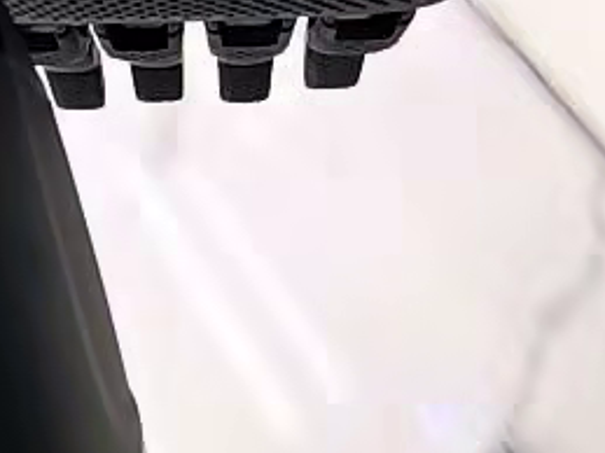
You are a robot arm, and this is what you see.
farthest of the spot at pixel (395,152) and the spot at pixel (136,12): The spot at pixel (395,152).
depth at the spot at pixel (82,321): 0.062 m.
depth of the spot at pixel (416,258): 0.661 m.
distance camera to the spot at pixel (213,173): 0.730 m.
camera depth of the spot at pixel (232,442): 0.689 m.
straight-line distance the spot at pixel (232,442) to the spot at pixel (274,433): 0.045 m.
